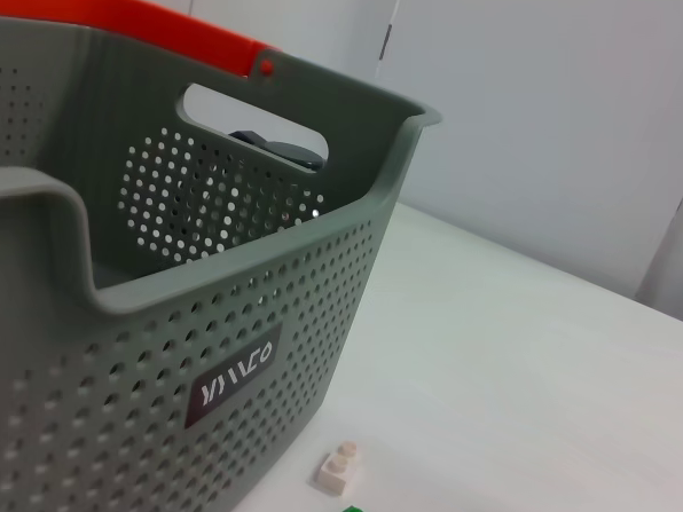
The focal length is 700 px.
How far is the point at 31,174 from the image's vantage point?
0.436 feet

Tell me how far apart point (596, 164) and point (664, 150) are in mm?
70

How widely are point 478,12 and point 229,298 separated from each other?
2.254 feet

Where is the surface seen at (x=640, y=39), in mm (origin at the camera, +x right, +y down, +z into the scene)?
(321, -234, 765)

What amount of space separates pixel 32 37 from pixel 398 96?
21.9 cm

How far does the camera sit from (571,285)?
0.782 meters

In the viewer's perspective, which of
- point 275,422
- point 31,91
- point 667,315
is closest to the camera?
point 275,422

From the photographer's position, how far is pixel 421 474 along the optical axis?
15.87 inches

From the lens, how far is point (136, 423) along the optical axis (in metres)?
0.212

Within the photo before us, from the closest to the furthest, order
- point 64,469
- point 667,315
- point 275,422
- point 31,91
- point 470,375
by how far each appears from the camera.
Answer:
point 64,469 < point 275,422 < point 31,91 < point 470,375 < point 667,315

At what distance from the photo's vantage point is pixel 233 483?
30.3 centimetres

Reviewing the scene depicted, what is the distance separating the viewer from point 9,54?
0.404 m

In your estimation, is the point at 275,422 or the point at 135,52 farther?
the point at 135,52

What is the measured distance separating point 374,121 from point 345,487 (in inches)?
7.94

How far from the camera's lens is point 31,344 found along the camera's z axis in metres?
0.160

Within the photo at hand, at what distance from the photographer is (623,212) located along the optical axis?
32.09 inches

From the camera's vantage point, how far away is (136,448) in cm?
21.7

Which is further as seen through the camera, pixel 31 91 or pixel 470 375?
pixel 470 375

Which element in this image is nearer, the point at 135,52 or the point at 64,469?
the point at 64,469

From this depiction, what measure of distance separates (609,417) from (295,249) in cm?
38.1

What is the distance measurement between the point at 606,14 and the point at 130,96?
0.552m

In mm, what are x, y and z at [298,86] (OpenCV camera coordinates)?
(-26, -102, 418)

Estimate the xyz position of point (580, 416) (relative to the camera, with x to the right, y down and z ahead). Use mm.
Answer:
(174, 117, 516)
